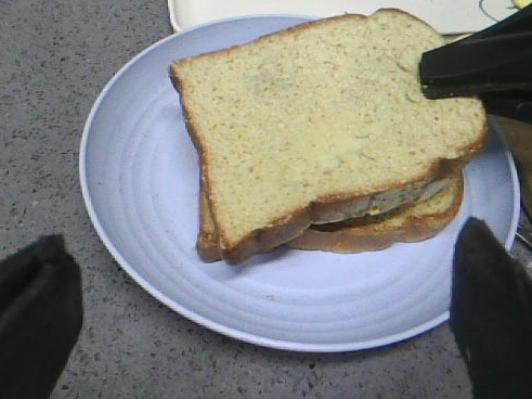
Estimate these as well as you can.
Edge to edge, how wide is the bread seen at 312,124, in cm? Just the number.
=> 11.2
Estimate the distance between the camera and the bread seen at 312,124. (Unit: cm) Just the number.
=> 25.2
